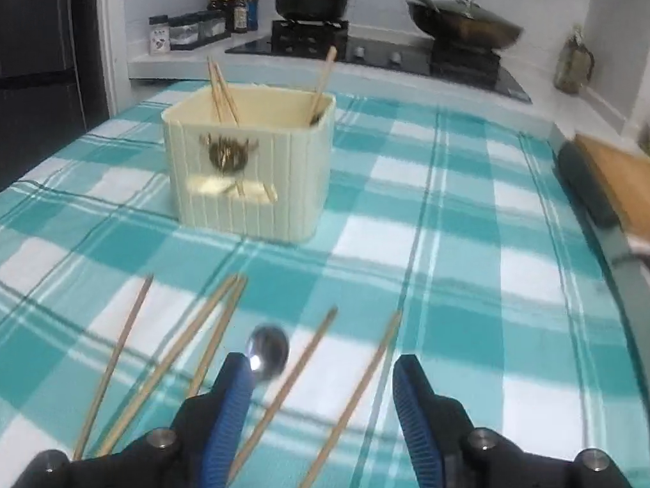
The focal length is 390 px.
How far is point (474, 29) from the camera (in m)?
0.757
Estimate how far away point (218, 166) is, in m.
0.354
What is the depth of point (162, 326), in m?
0.307
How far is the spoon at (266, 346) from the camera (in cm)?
28.5
